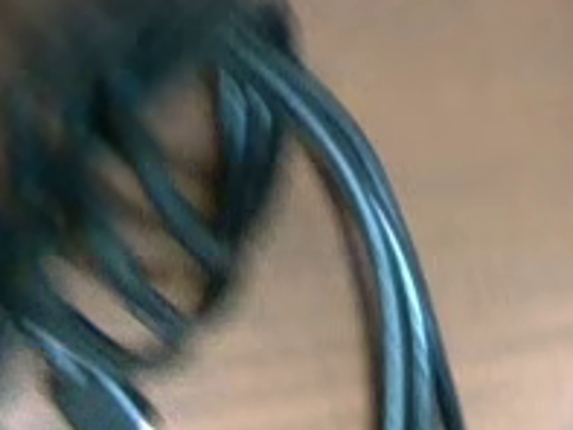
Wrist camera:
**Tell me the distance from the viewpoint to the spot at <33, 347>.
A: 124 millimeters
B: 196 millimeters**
B

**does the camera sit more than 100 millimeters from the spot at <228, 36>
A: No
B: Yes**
B

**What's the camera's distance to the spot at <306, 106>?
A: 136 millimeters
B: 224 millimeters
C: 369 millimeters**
B

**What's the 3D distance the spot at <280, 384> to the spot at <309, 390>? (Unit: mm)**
8 millimeters

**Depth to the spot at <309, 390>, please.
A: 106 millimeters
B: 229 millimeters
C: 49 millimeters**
B

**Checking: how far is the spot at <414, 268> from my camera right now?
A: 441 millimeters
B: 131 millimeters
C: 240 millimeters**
C

